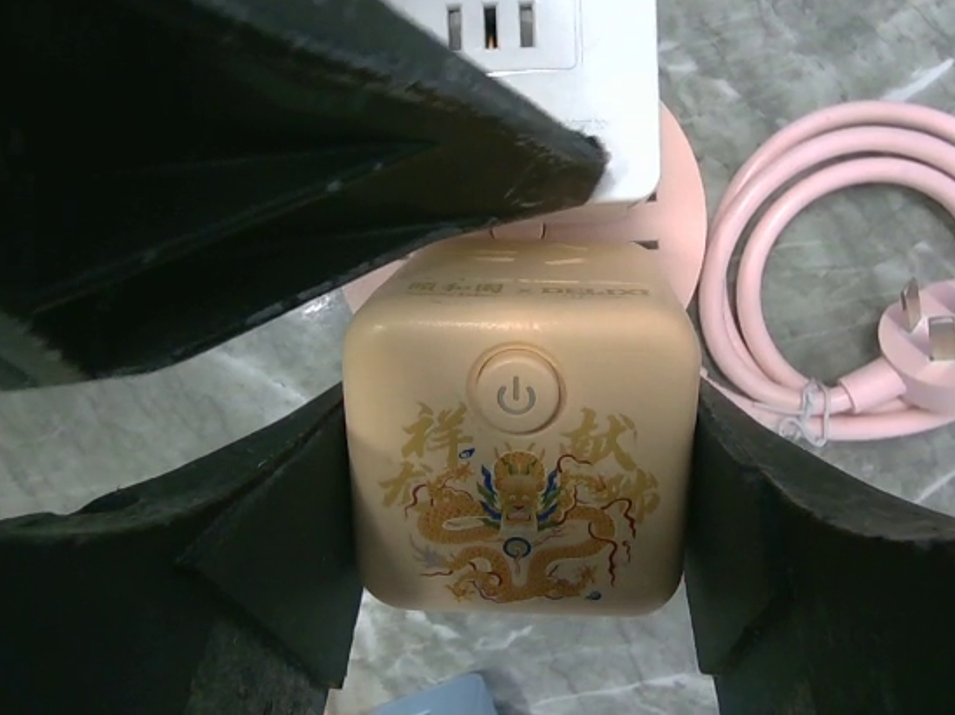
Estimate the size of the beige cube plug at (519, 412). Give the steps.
Physical size ≈ 6.8 cm
Edge pixels: (514, 608), (525, 242)
Apparent size = √((525 - 514)² + (608 - 242)²) = 366 px
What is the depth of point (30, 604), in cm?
5.2
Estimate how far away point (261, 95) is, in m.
0.069
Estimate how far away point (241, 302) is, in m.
0.094
